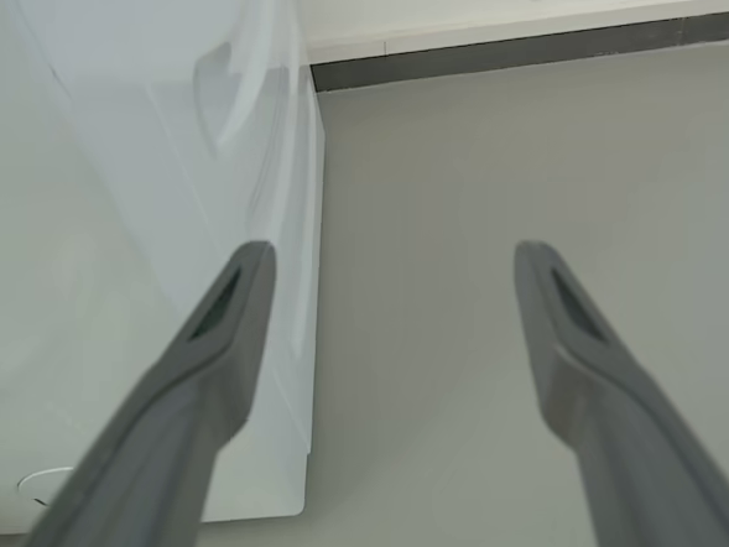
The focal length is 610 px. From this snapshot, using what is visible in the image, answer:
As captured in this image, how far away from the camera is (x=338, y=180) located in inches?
29.59

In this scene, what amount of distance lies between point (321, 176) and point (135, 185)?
51.2cm

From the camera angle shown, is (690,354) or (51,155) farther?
(690,354)

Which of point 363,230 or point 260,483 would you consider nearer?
point 260,483

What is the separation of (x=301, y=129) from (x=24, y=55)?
47.5 centimetres

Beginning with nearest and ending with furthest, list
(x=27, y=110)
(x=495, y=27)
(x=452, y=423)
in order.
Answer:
1. (x=27, y=110)
2. (x=452, y=423)
3. (x=495, y=27)

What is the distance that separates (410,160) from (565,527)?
45.5 cm

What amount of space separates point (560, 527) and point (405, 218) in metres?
0.356

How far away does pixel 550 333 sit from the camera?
90 millimetres

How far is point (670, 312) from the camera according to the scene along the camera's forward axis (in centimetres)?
55.0

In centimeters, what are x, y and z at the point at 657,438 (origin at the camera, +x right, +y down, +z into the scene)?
(3.5, 2.0, 7.3)

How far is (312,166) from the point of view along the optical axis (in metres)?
0.682

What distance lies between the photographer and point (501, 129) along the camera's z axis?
762 mm

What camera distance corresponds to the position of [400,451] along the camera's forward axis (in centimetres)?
50.8

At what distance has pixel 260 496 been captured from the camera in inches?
17.05

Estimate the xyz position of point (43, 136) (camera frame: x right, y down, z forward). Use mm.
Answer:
(-102, -44, 194)

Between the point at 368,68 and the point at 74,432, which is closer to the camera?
the point at 74,432

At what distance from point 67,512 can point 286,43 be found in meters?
0.601

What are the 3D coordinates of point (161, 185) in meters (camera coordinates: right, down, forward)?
(-0.085, -0.037, 0.256)

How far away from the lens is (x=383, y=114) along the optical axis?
824mm

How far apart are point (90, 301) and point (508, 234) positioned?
0.471 meters

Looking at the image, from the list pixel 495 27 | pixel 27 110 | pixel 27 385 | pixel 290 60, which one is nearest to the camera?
pixel 27 110

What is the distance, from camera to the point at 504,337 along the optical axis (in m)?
0.564
